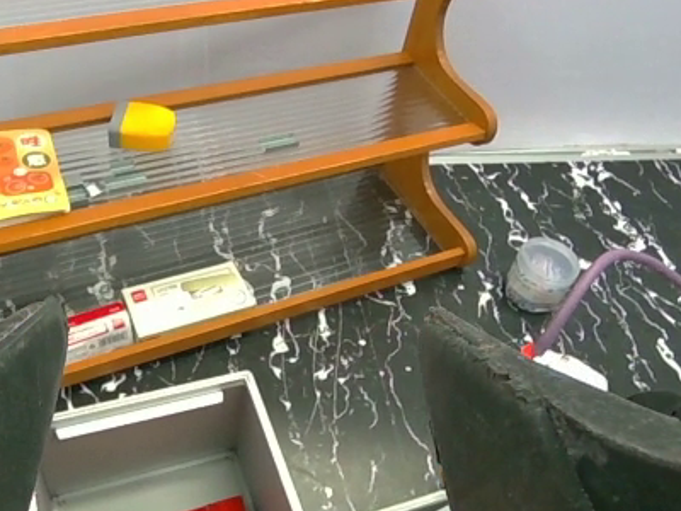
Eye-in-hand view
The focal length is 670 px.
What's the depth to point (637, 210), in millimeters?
Point (637, 210) appears at a camera distance of 860 millimeters.

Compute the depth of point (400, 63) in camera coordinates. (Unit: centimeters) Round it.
The camera is separated from point (400, 63) by 70 centimeters.

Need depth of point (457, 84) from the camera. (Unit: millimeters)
Seen from the camera, point (457, 84) lies at a depth of 660 millimeters.

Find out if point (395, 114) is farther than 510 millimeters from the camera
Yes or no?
yes

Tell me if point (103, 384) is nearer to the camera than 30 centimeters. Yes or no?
no

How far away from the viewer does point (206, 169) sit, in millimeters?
The range from the camera to point (206, 169) is 545 millimeters.

